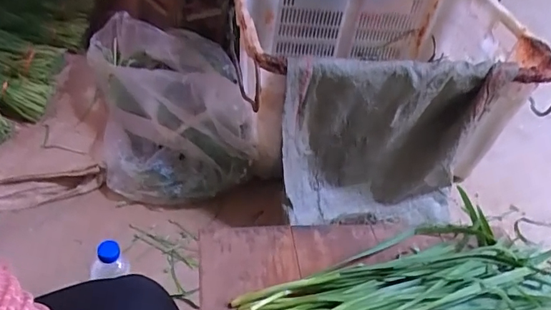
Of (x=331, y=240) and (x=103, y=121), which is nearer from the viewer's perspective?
(x=331, y=240)

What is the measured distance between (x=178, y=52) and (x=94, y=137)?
328 millimetres

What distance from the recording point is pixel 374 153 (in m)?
1.040

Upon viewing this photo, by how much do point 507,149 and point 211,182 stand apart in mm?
831

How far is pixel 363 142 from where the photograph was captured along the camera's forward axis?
964mm

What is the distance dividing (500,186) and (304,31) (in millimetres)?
682

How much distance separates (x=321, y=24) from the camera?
1.291 meters

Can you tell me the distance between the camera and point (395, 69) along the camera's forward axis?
0.893 m

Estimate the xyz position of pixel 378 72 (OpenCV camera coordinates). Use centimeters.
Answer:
(19.3, -15.4, 88.2)

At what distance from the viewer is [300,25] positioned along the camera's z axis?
132.9 centimetres

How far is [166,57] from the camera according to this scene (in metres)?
1.278

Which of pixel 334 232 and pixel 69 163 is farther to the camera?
pixel 69 163

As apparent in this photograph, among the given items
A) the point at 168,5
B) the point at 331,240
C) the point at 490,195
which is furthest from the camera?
the point at 168,5

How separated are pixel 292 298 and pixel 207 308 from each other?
0.314 ft

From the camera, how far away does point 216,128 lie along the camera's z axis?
3.355ft

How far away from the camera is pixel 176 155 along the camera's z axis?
3.516 feet

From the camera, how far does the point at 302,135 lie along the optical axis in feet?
3.213

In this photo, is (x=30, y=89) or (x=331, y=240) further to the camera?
(x=30, y=89)

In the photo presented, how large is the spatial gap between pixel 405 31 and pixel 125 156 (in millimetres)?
882

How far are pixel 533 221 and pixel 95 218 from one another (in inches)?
42.36

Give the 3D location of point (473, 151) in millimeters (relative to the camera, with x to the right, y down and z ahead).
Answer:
(487, -7, 1153)

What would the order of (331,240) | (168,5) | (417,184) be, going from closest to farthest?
(331,240) → (417,184) → (168,5)

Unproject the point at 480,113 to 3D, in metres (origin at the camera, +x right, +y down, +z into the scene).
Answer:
(0.451, -0.090, 1.036)
